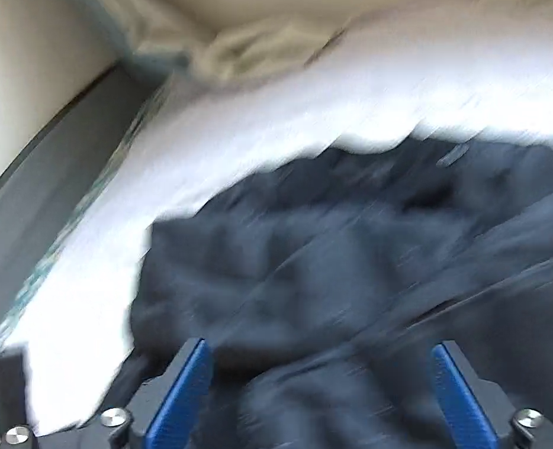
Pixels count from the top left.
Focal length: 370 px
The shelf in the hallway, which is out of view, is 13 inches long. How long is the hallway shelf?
The hallway shelf is 13 inches long.
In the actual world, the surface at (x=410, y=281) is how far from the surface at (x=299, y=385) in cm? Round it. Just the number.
10
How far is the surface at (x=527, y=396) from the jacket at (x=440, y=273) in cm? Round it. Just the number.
9
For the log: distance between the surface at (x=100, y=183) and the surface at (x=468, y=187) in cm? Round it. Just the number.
95
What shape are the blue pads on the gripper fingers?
They look like long, narrow strips.
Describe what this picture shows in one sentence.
A blurry close view shows a crumpled dark garment or cloth lying on a pale surface, with the two blue-padded fingers of a gripper at the bottom edge.
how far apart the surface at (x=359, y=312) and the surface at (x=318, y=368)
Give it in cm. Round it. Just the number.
5
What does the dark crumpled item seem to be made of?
It seems to be made of soft fabric.
